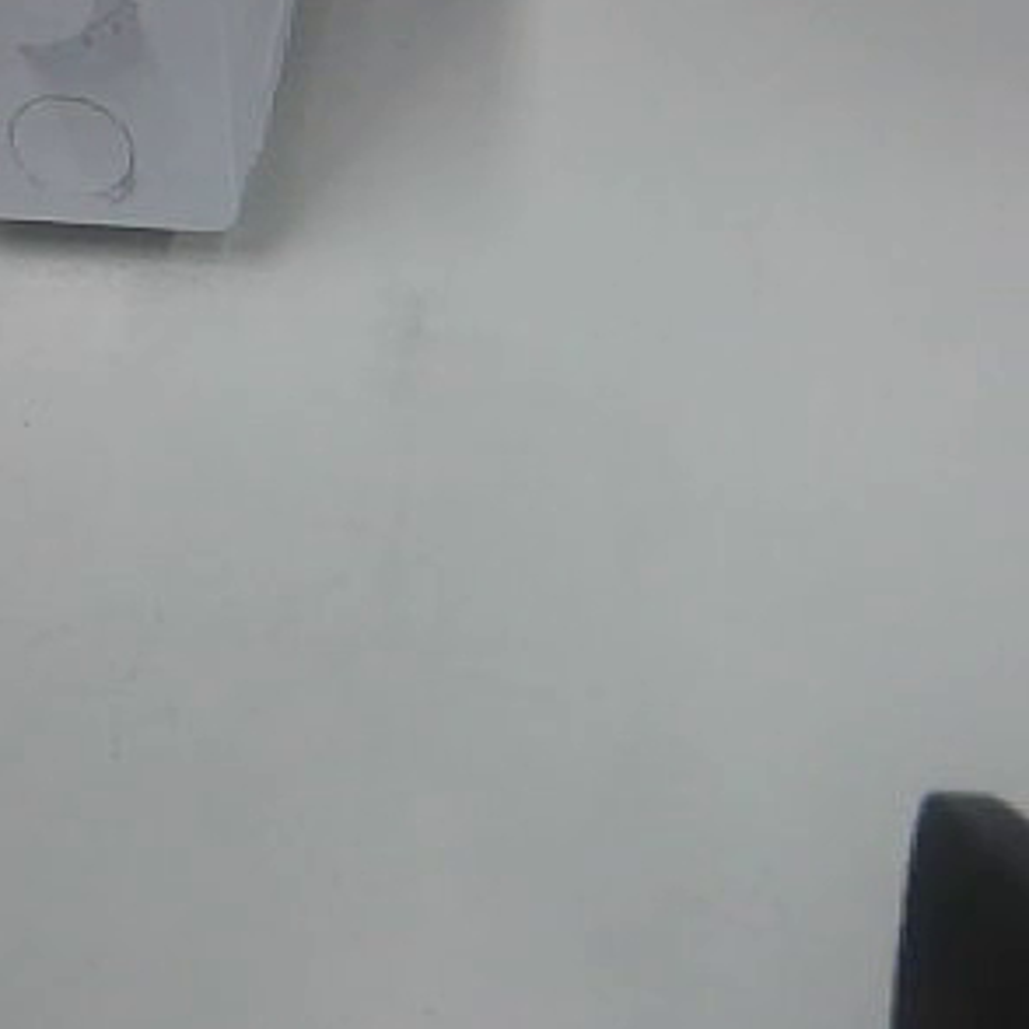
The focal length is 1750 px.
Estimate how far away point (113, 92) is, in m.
0.480
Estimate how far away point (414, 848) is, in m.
0.396
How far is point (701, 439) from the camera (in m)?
0.479
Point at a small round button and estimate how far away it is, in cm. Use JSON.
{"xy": [71, 145], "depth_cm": 49.4}
